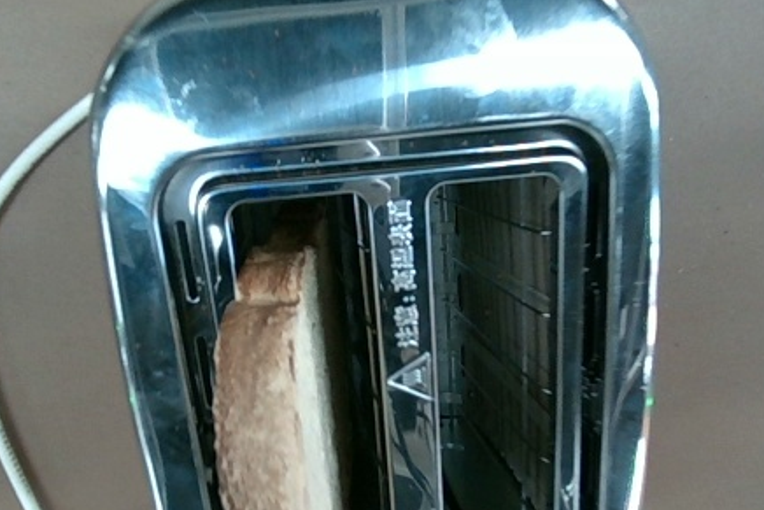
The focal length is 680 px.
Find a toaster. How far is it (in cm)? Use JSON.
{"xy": [454, 100], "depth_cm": 16.6}
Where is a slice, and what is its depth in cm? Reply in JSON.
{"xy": [279, 425], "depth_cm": 14.5}
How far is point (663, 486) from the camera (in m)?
0.433
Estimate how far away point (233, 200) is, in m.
0.170
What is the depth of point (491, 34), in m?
0.163
